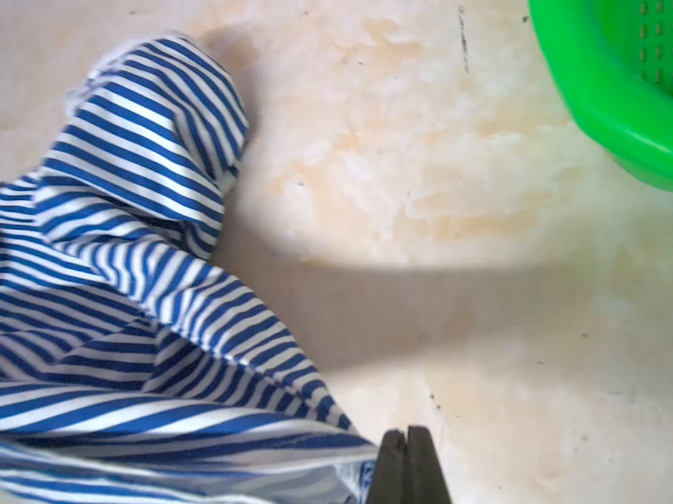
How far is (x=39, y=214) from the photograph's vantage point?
0.756 ft

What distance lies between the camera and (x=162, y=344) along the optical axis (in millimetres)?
230

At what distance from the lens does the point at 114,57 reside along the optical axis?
9.52 inches

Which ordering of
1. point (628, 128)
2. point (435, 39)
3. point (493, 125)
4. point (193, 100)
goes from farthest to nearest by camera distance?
point (193, 100) → point (435, 39) → point (493, 125) → point (628, 128)

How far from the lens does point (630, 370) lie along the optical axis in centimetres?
13.6

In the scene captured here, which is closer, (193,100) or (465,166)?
(465,166)

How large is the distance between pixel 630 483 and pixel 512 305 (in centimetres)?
8.0

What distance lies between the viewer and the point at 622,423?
5.29 inches

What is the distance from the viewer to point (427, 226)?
19.3 centimetres

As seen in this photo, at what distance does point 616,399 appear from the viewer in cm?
13.7

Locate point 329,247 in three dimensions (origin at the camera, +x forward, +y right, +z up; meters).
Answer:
(0.220, -0.002, 0.003)

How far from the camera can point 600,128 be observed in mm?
77

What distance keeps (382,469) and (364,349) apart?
120 millimetres

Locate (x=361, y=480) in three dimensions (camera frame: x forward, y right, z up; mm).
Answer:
(121, 9, -69)

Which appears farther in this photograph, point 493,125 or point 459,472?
point 493,125

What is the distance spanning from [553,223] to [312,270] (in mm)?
133

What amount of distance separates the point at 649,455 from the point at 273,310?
19.5 centimetres

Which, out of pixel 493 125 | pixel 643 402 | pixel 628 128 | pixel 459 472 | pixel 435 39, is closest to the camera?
pixel 628 128

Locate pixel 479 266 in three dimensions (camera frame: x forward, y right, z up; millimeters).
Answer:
(176, 72, -7)

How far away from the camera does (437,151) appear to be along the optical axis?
19.9 cm

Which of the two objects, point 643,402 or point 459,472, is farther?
point 459,472

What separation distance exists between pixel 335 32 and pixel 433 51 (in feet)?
0.242

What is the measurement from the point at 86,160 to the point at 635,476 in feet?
0.986
